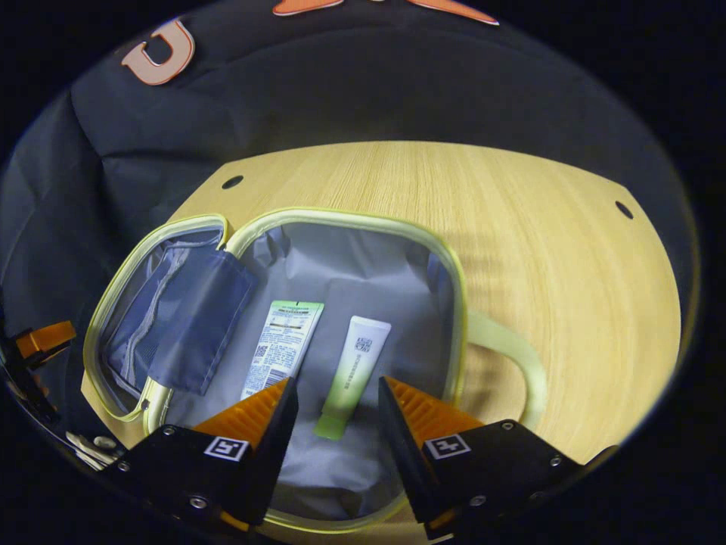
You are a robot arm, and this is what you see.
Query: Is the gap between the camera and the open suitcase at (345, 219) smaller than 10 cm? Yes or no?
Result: no
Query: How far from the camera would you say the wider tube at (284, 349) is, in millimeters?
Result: ~195 mm
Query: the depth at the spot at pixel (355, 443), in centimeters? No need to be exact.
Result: ~14 cm
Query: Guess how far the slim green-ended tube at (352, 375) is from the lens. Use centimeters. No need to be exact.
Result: ~18 cm
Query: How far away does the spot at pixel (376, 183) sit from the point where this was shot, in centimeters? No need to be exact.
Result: ~35 cm
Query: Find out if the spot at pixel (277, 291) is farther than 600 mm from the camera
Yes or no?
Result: no
